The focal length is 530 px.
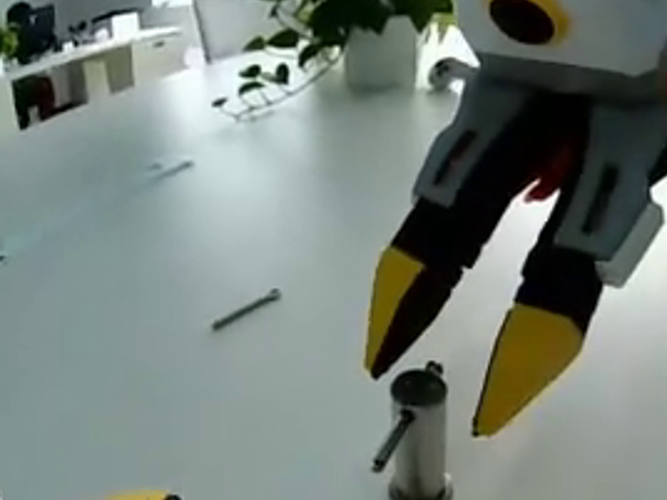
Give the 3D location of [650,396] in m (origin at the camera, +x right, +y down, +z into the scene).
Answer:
(0.162, 0.078, 0.229)

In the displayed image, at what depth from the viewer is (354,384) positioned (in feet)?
0.88

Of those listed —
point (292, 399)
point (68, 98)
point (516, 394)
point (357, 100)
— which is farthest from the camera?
point (68, 98)

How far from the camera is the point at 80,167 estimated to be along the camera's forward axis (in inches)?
25.35

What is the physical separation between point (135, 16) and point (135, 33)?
10.99 inches

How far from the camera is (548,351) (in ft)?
0.51

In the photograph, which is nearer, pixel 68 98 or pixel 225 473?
pixel 225 473

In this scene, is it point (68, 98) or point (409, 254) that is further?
point (68, 98)

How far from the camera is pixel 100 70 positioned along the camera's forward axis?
3.09 m

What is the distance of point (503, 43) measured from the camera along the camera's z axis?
163 millimetres

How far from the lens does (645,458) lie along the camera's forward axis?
197 mm

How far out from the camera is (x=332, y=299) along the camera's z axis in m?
0.34

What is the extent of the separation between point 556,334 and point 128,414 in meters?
0.22

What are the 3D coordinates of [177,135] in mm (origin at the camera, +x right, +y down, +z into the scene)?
(-226, -159, 713)

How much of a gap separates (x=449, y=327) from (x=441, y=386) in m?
0.13

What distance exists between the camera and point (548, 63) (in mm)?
163

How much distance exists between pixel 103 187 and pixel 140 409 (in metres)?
0.37

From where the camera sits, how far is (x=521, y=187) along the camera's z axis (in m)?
0.19

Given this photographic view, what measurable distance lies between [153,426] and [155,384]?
0.03 metres

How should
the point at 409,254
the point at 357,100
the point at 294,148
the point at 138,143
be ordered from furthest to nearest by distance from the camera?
the point at 357,100 > the point at 138,143 > the point at 294,148 > the point at 409,254

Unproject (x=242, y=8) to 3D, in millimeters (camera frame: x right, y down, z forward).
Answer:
(-344, -807, 1641)

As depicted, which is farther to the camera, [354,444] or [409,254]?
[354,444]

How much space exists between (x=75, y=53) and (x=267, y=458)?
3.19 metres
